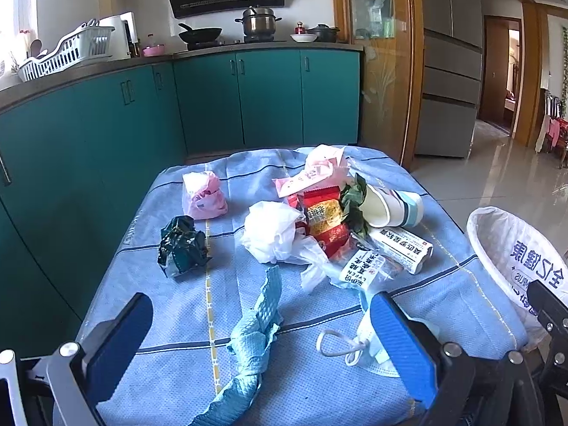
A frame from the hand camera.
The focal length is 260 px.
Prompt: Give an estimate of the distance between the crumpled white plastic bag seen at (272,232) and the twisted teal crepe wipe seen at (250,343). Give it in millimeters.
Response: 119 mm

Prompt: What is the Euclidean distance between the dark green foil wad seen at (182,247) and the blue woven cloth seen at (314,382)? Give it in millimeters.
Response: 192 mm

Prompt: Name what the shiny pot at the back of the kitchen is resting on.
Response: The shiny pot is resting on a stove on the countertop.

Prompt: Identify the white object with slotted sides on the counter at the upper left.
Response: It is a white plastic dish rack or basket.

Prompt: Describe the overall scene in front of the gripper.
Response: A table covered with a blue cloth stands in a kitchen, with assorted crumpled wrappers, plastic bags and other litter scattered on it. Teal cabinets with a dark countertop line the left and back, and a bin with a printed white liner sits at the right. Dark gripper jaws with blue pads reach in from both sides at the bottom.

